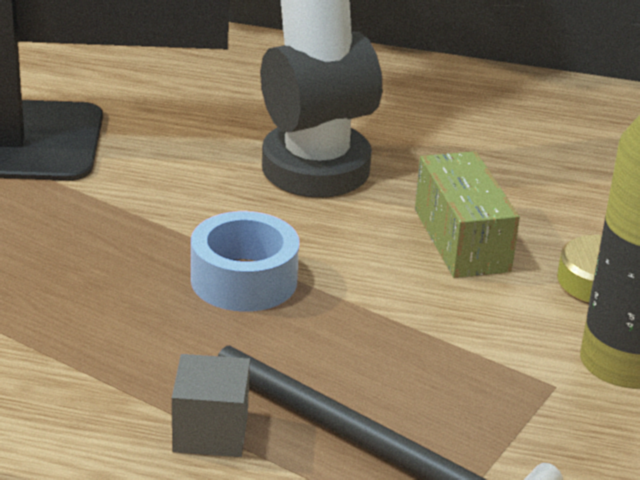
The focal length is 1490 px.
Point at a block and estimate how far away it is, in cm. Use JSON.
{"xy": [210, 405], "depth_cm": 124.4}
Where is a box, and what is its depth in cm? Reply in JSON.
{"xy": [466, 214], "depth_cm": 149.1}
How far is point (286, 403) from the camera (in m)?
1.319
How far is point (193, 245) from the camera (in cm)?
145.5
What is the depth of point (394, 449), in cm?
126.1
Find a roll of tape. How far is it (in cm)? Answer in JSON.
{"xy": [244, 278], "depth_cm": 142.8}
